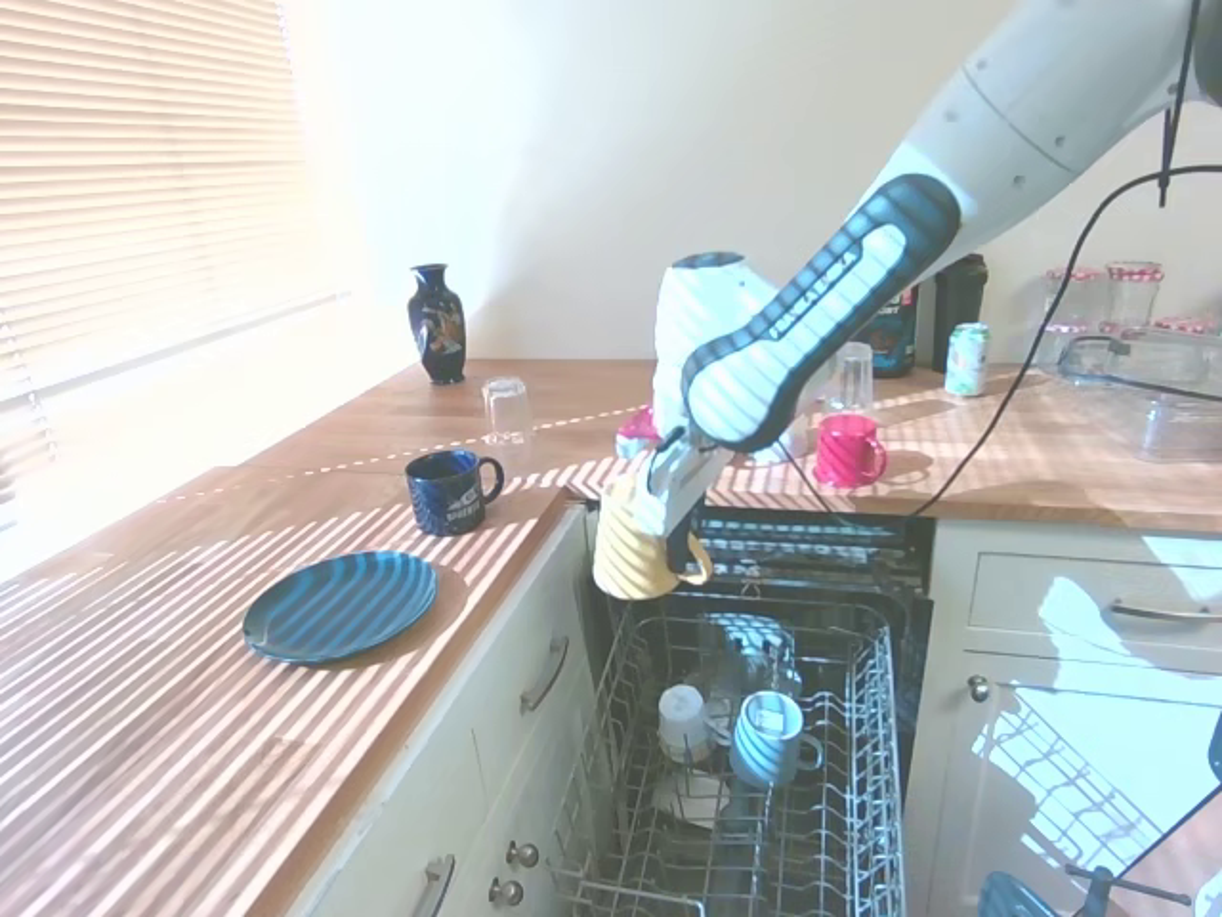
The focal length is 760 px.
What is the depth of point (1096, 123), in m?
0.47
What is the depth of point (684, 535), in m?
0.83
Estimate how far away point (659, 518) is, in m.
0.73
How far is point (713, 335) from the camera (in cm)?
69.3
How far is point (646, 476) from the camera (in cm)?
72.9
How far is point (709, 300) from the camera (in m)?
0.68
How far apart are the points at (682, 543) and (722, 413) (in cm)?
27.2
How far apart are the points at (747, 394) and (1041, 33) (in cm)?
29.1
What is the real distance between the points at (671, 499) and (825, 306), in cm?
25.6
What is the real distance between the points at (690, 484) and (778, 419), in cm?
19.0
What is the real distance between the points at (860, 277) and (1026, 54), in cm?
16.1
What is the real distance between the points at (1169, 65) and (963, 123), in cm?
11.2
